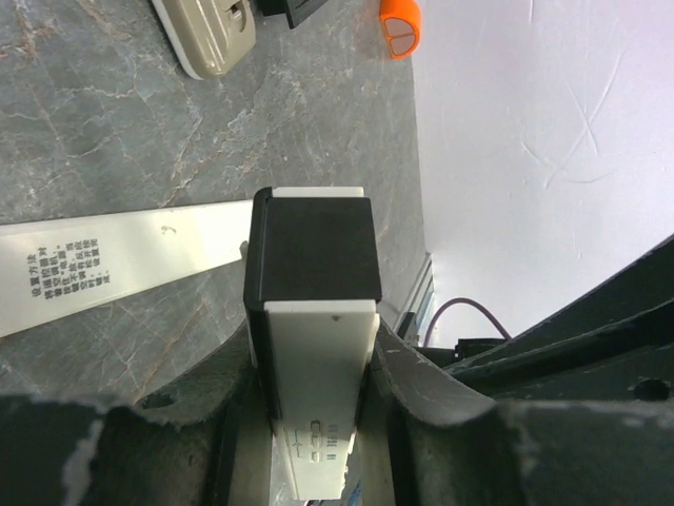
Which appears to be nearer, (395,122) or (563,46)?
(395,122)

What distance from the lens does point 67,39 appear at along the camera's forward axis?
13.7 cm

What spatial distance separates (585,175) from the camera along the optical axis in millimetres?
684

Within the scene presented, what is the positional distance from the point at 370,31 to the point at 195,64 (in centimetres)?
32.8

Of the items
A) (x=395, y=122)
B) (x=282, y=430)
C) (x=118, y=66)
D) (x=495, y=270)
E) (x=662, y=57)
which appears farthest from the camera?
(x=495, y=270)

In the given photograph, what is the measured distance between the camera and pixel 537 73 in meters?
0.659

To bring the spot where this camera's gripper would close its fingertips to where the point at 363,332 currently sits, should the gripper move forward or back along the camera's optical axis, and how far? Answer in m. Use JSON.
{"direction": "back", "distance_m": 0.068}

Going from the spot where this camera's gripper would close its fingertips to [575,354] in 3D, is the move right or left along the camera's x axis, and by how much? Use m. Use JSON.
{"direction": "right", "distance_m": 0.092}

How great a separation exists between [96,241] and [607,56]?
0.709 metres

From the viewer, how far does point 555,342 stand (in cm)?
16.7

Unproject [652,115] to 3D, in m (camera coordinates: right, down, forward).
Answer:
(0.433, -0.189, 0.635)

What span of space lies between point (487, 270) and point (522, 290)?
0.220 ft

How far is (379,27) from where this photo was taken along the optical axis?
49.5 cm

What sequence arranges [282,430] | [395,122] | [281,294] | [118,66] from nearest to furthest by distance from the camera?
[281,294] → [282,430] → [118,66] → [395,122]

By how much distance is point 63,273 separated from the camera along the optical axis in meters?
0.133

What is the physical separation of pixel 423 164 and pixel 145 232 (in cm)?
63.5

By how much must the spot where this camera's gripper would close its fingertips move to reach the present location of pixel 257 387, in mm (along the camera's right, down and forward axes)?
(-9, 7, -61)

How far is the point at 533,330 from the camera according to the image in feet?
0.569

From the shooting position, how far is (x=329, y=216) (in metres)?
0.086

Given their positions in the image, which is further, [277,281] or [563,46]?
[563,46]

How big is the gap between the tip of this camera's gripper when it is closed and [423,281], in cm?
60.8

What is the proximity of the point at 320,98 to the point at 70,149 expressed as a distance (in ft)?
0.732

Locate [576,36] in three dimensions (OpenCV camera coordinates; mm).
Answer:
(328, -297, 631)

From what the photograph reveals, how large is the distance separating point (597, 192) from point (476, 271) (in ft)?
0.709

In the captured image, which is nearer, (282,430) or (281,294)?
(281,294)

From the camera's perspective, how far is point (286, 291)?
77mm

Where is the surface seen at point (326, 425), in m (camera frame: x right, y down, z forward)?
(-0.003, 0.043, 0.114)
